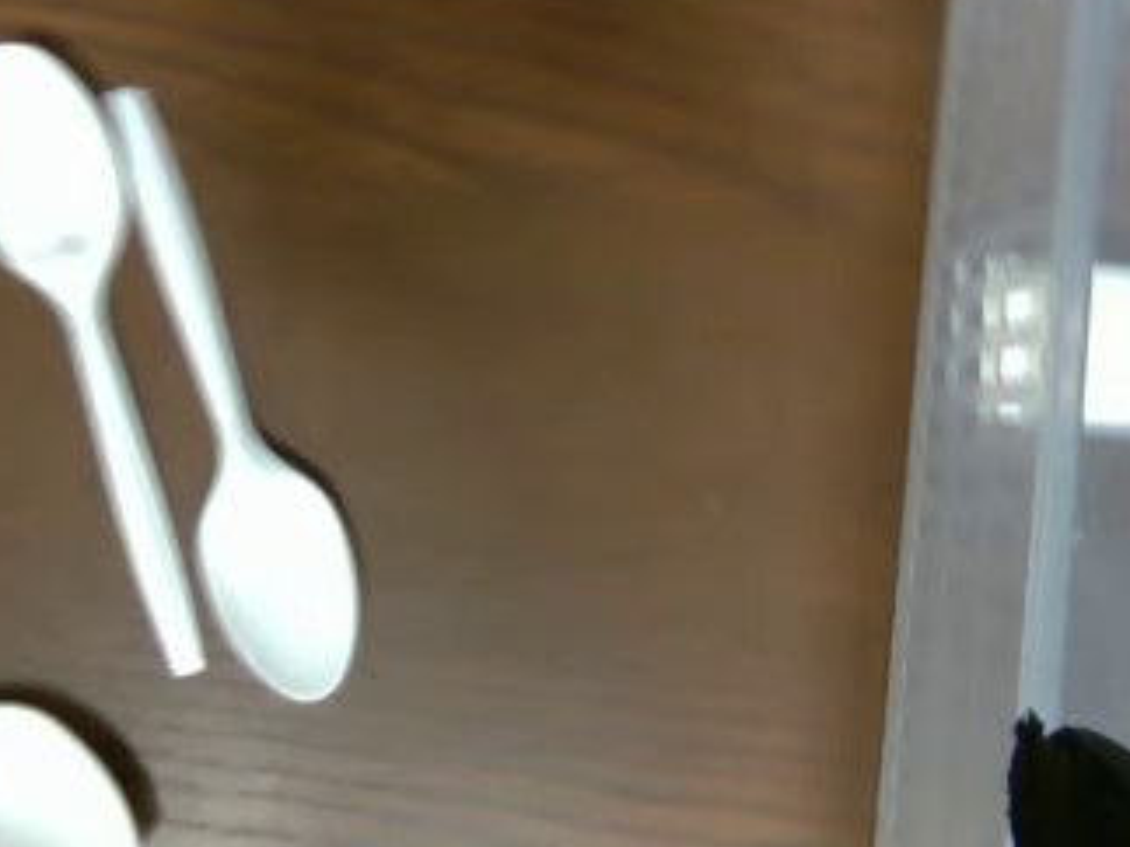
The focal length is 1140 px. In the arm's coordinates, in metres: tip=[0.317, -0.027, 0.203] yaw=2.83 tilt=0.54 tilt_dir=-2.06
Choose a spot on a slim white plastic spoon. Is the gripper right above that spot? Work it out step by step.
Slim white plastic spoon: at (36, 173)
Going straight down, the gripper lands at: (379, 570)
Gap right in the picture ≈ -0.091 m
Gap up in the picture ≈ 0.102 m
Picture right, in the arm's axes = (cos(yaw), sin(yaw)) = (cos(2.83), sin(2.83)) = (-0.952, 0.307)
Picture up, in the arm's axes = (-sin(yaw), cos(yaw)) = (-0.307, -0.952)
Move = gap right × picture right + gap up × picture up = -0.091 × (-0.952, 0.307) + 0.102 × (-0.307, -0.952) = (0.055, -0.125) m
Goal = tip + move = (0.317, -0.027) + (0.055, -0.125) = (0.372, -0.152) m
Distance to move = √(0.055² + (-0.125)²) = 0.137 m
Lined up (within 0.02 m)? 0.137 ≥ 0.02, so no
